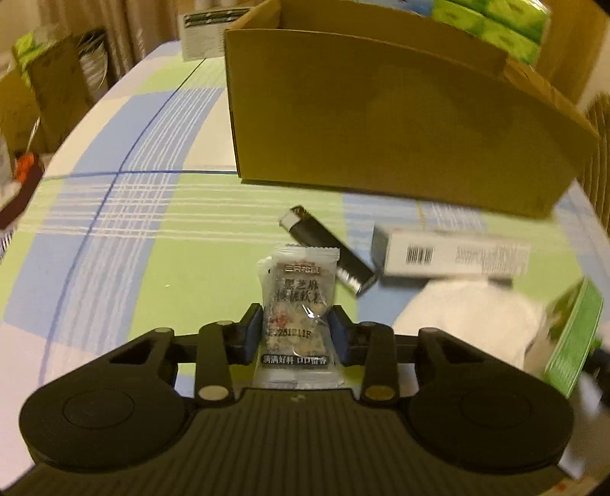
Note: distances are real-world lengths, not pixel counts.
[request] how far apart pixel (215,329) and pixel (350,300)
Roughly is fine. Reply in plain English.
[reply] Taking depth into account, pixel (215,329) and pixel (350,300) are 11 centimetres apart.
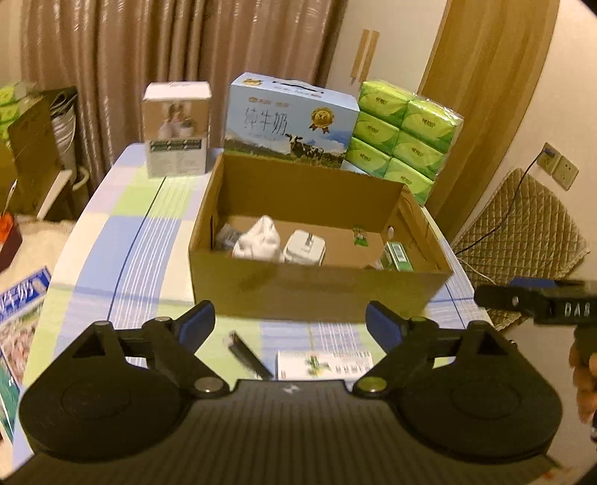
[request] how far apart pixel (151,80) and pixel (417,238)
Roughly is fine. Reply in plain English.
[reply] Taking depth into account, pixel (151,80) and pixel (417,238) are 143 centimetres apart.
